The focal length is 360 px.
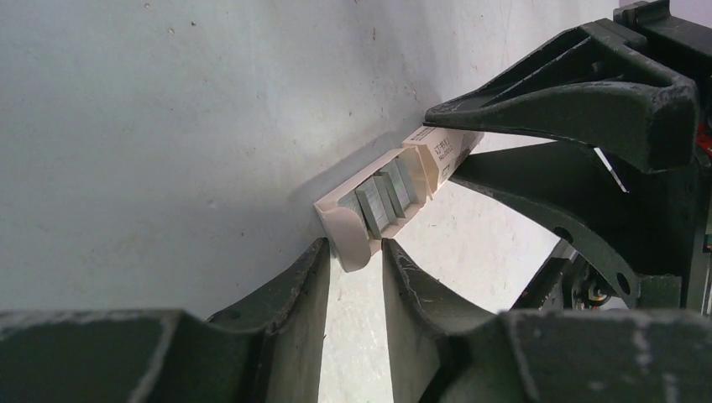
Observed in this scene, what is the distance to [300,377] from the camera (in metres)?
0.07

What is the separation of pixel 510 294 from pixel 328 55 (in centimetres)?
24.1

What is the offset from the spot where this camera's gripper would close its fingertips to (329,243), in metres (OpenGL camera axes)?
(-0.011, 0.000, -0.006)

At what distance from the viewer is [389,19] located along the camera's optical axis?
0.18 meters

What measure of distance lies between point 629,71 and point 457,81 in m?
0.12

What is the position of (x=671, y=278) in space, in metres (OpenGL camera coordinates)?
(0.098, -0.024, -0.112)

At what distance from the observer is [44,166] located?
8.9 centimetres

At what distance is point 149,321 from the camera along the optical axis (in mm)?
33

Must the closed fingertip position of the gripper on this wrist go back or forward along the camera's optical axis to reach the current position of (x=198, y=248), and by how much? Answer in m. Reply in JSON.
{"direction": "back", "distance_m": 0.033}

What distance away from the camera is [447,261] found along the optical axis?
0.23 meters

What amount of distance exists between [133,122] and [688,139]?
147 millimetres

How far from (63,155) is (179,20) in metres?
0.05

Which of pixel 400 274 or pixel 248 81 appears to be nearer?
pixel 400 274

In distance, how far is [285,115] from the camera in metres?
0.14

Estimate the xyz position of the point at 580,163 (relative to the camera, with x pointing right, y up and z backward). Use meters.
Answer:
(0.102, 0.018, -0.164)

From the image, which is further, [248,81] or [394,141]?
[394,141]

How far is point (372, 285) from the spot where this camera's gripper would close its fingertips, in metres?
0.04

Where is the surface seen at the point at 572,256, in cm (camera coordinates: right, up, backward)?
(24.6, -6.2, -41.1)

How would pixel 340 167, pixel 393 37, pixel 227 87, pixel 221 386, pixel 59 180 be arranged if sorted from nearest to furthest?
1. pixel 221 386
2. pixel 59 180
3. pixel 227 87
4. pixel 340 167
5. pixel 393 37

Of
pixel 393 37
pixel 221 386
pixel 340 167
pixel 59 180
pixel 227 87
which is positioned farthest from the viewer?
pixel 393 37

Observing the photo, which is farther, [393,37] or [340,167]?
[393,37]

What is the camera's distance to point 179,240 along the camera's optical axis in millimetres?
112

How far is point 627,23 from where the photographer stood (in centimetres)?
14.2

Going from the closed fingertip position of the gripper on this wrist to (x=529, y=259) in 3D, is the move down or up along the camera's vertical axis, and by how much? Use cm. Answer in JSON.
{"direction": "down", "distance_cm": 3.4}

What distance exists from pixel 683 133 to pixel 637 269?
0.05 meters

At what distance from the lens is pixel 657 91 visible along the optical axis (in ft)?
0.29

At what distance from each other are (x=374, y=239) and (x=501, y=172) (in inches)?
2.88
